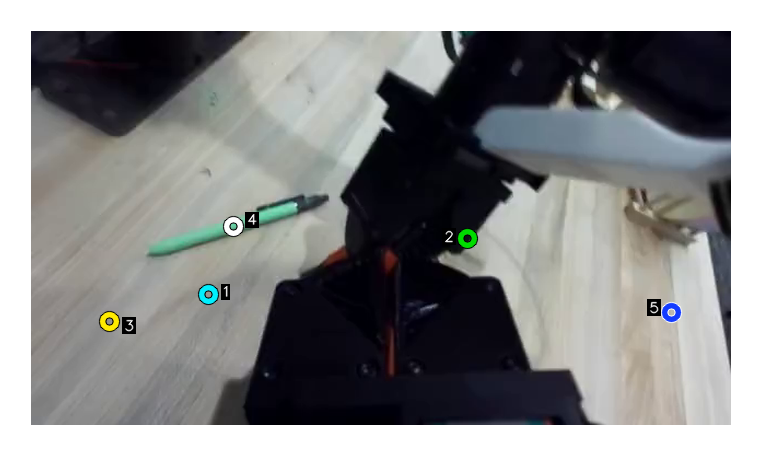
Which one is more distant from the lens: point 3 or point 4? Point 4.
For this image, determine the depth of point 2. Its depth is about 266 mm.
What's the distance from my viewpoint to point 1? Roughly 292 mm.
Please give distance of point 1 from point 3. Best guess: 61 mm.
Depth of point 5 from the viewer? Roughly 508 mm from the viewpoint.
